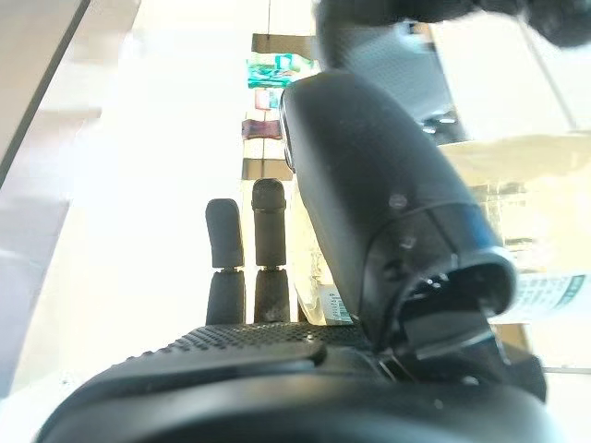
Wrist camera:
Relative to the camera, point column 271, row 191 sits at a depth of 126 mm.
